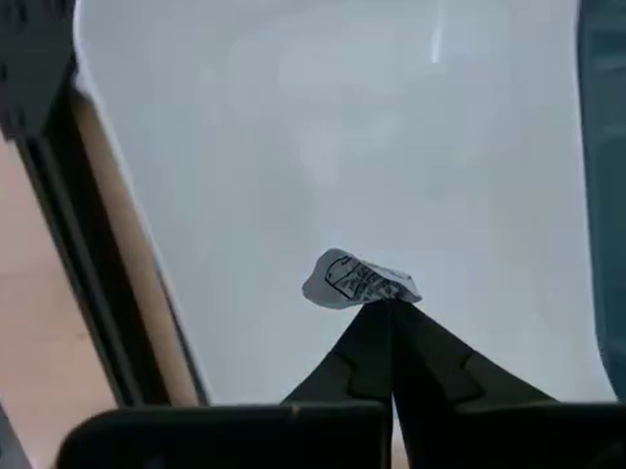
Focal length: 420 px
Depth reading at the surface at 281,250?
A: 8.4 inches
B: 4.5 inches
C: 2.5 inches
A: 8.4 inches

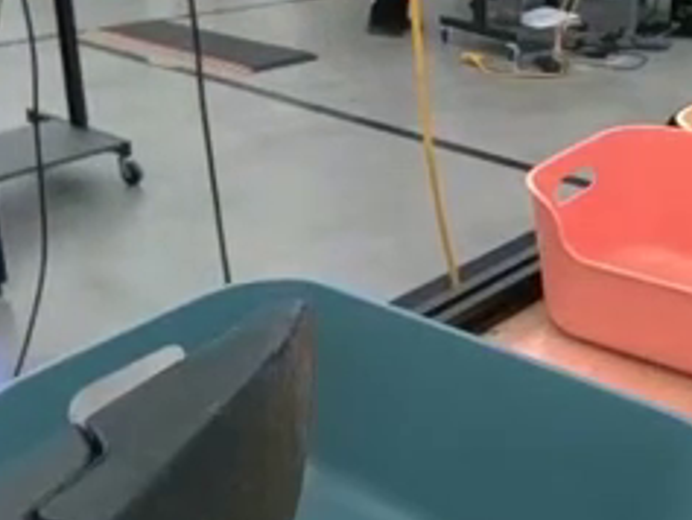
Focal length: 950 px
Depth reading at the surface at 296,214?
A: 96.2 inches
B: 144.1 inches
A: 96.2 inches

